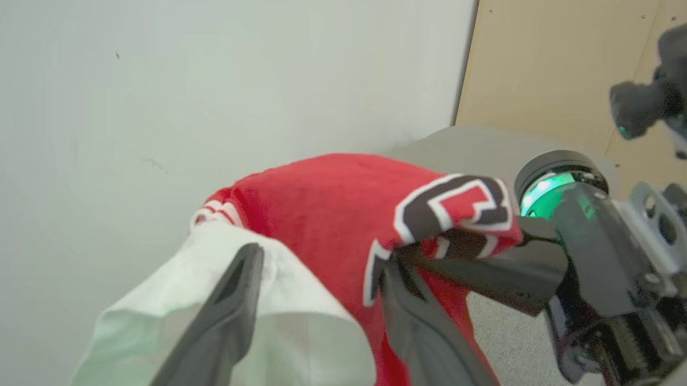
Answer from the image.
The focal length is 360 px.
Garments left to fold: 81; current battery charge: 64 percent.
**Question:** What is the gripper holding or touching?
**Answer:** It is holding a red and white piece of fabric that looks like a garment.

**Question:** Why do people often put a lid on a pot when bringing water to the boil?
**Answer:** A lid keeps the heat in, so the water boils sooner.

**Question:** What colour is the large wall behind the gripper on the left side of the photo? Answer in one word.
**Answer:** White

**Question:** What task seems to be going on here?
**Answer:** A robot seems to be handling clothing, perhaps to fold or sort it.

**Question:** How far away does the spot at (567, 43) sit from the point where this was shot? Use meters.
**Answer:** Approximately 1.27 m.

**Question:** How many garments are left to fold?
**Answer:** There are 81 garments left to fold.

